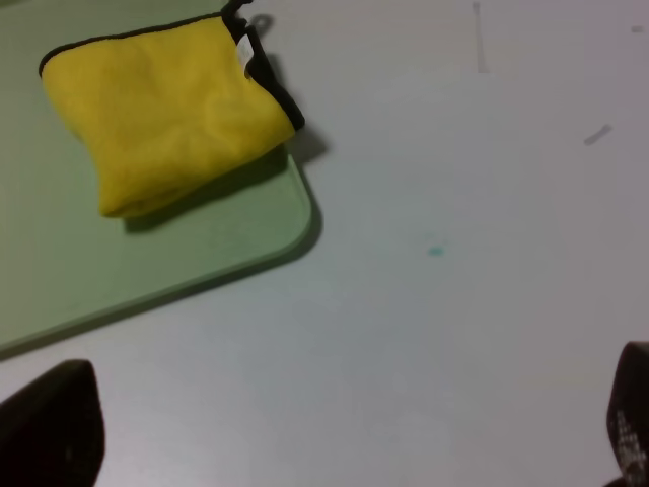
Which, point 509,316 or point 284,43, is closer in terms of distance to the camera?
point 509,316

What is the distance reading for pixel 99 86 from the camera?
0.433 metres

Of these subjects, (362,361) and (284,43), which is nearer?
(362,361)

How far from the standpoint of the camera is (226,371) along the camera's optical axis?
15.14 inches

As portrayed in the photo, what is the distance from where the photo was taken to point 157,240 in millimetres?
437

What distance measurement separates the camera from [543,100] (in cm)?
46.3

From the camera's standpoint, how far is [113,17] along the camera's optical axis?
1.868ft

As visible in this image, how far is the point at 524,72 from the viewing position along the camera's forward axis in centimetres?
48.0

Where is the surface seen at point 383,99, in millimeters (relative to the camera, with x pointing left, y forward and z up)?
(-47, 485, 110)

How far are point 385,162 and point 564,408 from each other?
8.05 inches

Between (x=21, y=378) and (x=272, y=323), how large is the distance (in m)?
0.164

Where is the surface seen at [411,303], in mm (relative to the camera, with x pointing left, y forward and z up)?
(-56, 393, -41)

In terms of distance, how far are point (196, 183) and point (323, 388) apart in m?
0.164

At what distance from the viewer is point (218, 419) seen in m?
0.369

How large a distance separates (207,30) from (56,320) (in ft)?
0.774

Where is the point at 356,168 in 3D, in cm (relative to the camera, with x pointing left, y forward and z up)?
(-2.4, 45.4, 5.2)

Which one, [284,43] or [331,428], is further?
[284,43]

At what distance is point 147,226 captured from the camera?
1.458ft

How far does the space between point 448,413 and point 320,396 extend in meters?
0.075

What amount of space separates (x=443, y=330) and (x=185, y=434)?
0.167 metres

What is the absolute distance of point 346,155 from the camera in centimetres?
46.2
